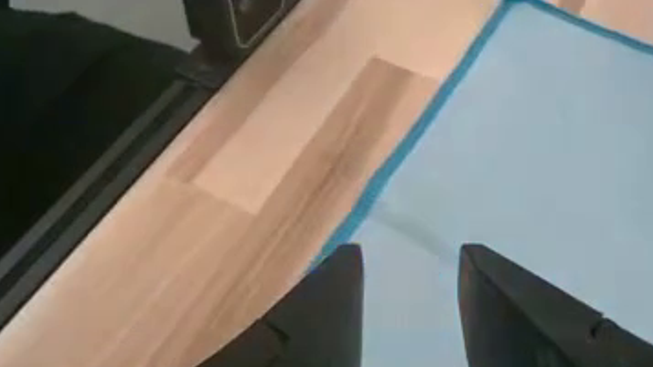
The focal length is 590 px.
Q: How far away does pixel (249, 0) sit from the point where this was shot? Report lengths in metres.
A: about 0.278 metres
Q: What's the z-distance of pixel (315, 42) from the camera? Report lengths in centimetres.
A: about 30.9 centimetres
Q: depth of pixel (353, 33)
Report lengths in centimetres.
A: about 31.4 centimetres
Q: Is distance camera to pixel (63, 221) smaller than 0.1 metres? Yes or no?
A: no
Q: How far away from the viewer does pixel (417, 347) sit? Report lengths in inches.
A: about 8.6 inches
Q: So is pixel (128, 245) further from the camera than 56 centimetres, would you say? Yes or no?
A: no
